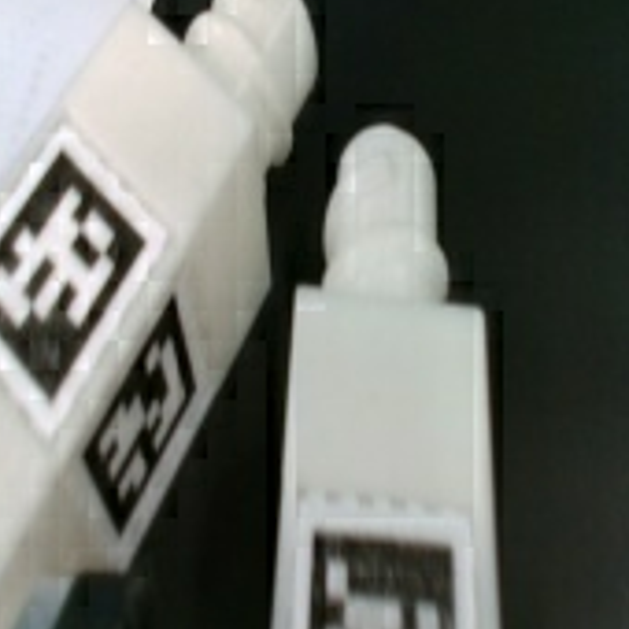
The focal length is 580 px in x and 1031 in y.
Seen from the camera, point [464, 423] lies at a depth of 8.4 cm.
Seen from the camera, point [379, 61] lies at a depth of 14.6 cm.
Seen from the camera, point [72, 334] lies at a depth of 9.1 cm.
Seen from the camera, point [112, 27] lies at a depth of 11.0 cm.
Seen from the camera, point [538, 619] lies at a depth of 10.5 cm.
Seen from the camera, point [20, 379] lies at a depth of 8.9 cm.
